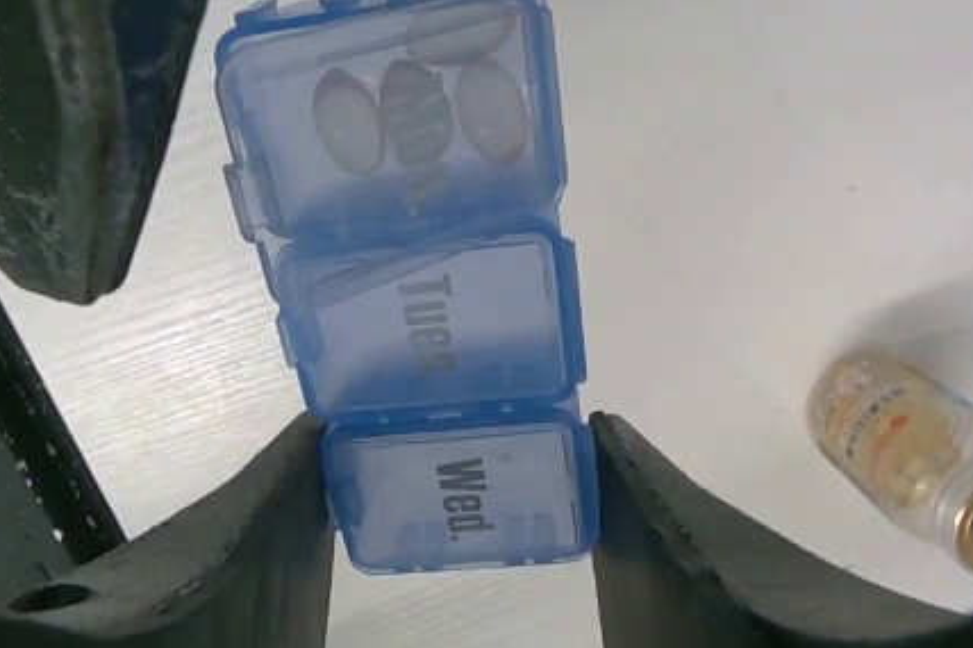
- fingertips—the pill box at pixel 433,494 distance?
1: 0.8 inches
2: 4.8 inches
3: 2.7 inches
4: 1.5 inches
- 1
